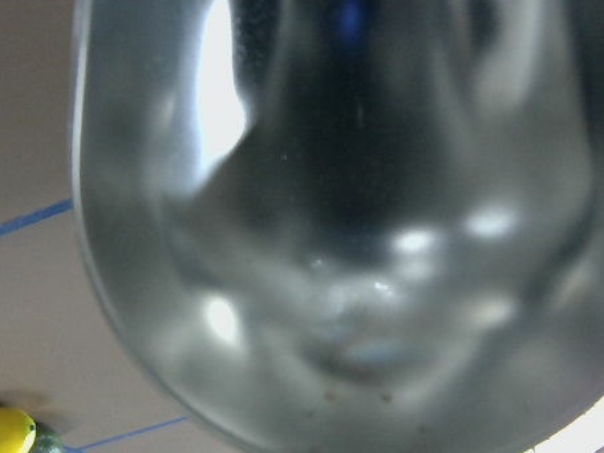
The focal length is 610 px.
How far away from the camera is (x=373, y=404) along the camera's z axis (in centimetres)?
11.3

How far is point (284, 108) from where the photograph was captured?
11.7 cm

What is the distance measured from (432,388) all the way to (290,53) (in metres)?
0.068

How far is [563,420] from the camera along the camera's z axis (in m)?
0.122

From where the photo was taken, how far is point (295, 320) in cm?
11.5

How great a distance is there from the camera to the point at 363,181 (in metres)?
0.116

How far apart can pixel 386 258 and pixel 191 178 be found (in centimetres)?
4.1

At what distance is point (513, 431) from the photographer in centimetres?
11.6

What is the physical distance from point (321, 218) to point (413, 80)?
3.2 centimetres

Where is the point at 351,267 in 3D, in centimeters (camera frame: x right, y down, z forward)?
(0.9, 0.8, 11.5)

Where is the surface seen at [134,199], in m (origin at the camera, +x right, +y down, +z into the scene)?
(-0.034, -0.005, 0.124)

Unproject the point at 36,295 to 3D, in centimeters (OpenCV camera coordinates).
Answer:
(-20.8, 5.4, 48.2)

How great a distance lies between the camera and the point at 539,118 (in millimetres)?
121

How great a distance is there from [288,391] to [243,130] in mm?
50

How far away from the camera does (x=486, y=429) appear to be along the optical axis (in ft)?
0.375

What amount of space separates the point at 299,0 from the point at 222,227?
0.150 ft

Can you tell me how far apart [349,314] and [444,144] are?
0.121 feet

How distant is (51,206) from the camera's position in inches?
15.84
